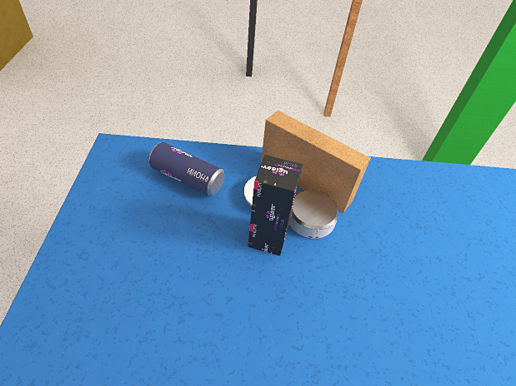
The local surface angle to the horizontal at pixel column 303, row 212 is 0 deg.
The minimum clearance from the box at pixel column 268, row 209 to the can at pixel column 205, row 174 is 9.2 centimetres.
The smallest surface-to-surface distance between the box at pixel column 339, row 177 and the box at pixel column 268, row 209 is 9.6 centimetres.
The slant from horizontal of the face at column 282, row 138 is 90 deg.
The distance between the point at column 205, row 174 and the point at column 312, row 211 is 19.2 centimetres.
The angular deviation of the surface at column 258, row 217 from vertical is 0 deg.
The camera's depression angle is 49 deg.
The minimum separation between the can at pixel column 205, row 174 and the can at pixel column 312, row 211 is 12.8 centimetres.
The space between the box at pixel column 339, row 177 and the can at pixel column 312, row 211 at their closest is 0.8 centimetres.
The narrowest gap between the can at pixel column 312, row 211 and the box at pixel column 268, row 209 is 0.7 centimetres.
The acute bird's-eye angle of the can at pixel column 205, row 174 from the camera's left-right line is 29 deg.
